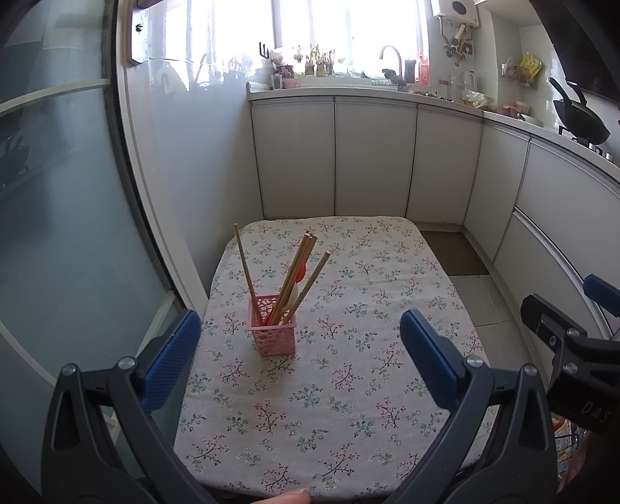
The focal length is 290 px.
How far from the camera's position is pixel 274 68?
1.252 meters

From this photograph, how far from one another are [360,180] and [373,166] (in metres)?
0.093

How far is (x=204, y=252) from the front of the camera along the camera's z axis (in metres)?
0.698

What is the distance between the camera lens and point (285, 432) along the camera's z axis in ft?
0.916

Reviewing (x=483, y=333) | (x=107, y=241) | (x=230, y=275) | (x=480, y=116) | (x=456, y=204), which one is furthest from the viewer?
(x=456, y=204)

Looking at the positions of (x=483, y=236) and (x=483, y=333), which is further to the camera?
(x=483, y=236)

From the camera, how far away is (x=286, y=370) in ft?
1.232

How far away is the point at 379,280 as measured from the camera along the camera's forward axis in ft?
1.820

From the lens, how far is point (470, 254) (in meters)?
1.057

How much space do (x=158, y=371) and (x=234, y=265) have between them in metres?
0.563

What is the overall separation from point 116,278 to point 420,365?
338 mm

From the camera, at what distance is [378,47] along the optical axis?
114.4 cm

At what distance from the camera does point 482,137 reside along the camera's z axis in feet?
2.816

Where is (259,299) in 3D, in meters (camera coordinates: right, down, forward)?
(-0.066, 0.096, 0.403)

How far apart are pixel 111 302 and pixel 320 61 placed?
1675mm

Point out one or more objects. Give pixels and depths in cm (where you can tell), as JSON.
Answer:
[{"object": "red-and-white spoon", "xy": [299, 276], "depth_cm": 35.6}, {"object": "black wok", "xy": [579, 116]}, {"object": "glass door", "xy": [57, 232]}, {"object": "sink counter", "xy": [374, 92], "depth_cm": 86.0}, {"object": "pink perforated holder", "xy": [273, 335], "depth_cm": 35.7}, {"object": "floral tablecloth", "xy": [348, 380], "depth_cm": 35.1}]

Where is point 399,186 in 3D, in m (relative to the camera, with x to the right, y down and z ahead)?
(0.510, -0.287, 1.100)

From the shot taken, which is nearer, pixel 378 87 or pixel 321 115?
pixel 321 115
